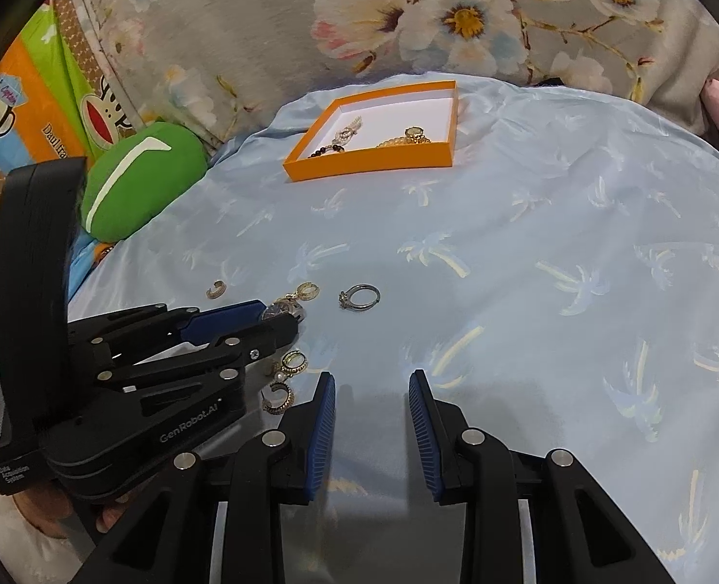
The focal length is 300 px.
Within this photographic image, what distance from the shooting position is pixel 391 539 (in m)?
0.087

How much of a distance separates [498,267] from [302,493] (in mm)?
163

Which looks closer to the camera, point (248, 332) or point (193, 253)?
point (248, 332)

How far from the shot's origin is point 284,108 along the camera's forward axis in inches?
19.41

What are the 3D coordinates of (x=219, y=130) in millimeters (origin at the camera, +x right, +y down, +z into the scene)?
(-331, -382, 578)

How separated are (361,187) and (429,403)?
0.824 feet

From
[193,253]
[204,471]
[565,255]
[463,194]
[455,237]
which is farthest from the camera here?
[193,253]

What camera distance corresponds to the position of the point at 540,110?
0.304 meters

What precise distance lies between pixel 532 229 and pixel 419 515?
7.50 inches

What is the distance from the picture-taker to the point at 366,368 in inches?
5.85

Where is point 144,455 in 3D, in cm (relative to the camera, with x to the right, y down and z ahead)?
(-6.6, 4.8, 6.3)

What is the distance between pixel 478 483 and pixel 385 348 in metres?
0.100

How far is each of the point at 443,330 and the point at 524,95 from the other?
41.4 centimetres

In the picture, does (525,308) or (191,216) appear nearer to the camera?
(525,308)

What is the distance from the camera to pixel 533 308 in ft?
0.470

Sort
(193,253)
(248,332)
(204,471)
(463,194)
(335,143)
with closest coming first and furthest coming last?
1. (204,471)
2. (248,332)
3. (463,194)
4. (193,253)
5. (335,143)

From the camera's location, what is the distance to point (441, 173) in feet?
0.905

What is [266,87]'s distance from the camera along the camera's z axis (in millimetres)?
486

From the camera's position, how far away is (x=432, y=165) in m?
0.290

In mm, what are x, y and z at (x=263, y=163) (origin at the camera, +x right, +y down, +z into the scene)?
(-165, -222, 465)

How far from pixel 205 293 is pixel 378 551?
236 millimetres

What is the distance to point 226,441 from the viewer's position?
0.450ft

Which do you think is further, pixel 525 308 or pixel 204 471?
pixel 525 308
